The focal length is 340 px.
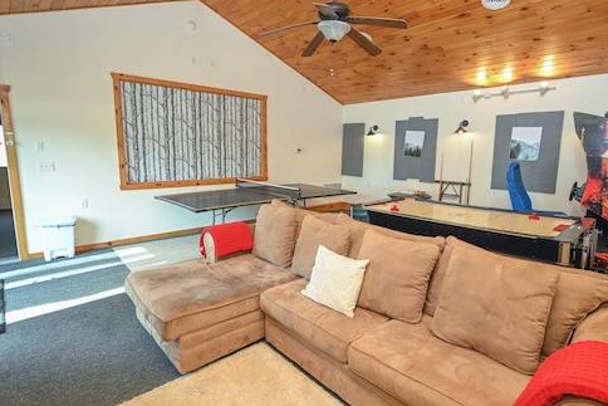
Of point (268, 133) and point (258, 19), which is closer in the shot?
point (258, 19)

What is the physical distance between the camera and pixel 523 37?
4.02 metres

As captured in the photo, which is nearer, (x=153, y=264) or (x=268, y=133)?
(x=153, y=264)

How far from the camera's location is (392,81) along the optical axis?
6.22 meters

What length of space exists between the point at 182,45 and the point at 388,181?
15.6 ft

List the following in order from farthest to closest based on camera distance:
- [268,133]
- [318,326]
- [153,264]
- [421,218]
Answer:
1. [268,133]
2. [153,264]
3. [421,218]
4. [318,326]

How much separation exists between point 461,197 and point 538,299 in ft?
16.4

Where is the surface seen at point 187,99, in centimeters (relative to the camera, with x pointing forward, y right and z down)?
(558, -188, -170)

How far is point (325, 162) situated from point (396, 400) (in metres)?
6.59

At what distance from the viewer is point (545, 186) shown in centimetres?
505

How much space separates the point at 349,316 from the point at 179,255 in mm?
3294

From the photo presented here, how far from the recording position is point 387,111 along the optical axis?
23.7ft

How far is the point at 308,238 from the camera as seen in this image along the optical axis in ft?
8.98

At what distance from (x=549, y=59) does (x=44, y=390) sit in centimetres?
624

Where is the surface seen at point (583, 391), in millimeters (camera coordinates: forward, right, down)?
(1038, 895, 600)

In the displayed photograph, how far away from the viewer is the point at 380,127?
24.3 feet

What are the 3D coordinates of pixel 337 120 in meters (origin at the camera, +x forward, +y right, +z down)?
(8.01, 0.83, -2.01)

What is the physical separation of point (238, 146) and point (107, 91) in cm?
217

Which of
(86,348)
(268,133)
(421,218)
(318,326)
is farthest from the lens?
(268,133)

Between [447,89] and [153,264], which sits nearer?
[153,264]

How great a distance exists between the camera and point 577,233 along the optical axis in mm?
2916

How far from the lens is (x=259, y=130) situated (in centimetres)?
655

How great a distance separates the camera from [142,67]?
5.11 m
